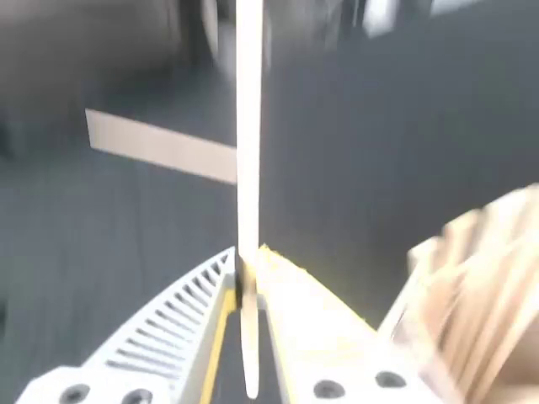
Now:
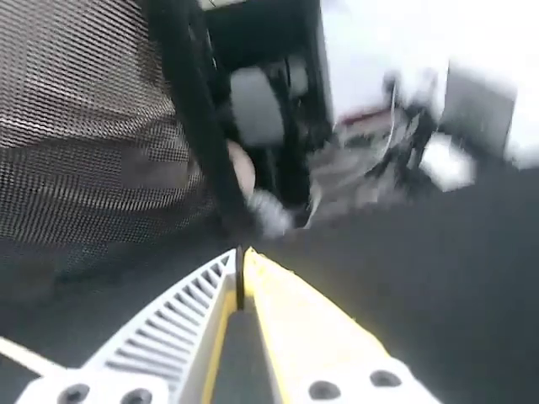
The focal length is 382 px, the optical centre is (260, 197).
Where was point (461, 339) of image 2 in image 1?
[321, 114]
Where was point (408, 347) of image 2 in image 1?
[300, 118]
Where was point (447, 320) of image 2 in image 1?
[317, 107]
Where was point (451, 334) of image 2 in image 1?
[318, 112]
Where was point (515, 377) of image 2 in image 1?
[337, 125]
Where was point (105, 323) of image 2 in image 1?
[159, 122]
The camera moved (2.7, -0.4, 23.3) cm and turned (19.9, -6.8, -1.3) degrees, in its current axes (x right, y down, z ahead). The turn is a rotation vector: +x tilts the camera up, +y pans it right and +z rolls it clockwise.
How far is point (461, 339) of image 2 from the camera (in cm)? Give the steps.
Same point in image 1: (321, 114)
Lens distortion: small
Without the rotation = (321, 114) rotated by (-19.9, 6.8, 1.3) degrees = (368, 250)
Disparity in x = 368 - 461 = -93 px
Pixels from centre = 368 - 260 = 108 px
Depth = (focal length * move right - pixels from centre * move ahead) / disparity = (382 * 2.7 - 108 * 23.3) / (-93) = (1031.4 - 2516.4) / (-93) = -1485 / (-93) = 16.0 cm
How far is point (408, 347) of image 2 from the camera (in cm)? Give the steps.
Same point in image 1: (300, 118)
Lens distortion: small
Without the rotation = (300, 118) rotated by (-19.9, 6.8, 1.3) degrees = (347, 254)
Disparity in y = 254 - 347 = -93 px
Pixels from centre = 254 - 197 = 57 px
Depth = (focal length * move down - pixels from centre * move ahead) / disparity = (382 * (-0.4) - 57 * 23.3) / (-93) = (-152.8 - 1328.1) / (-93) = -1480.9 / (-93) = 15.9 cm
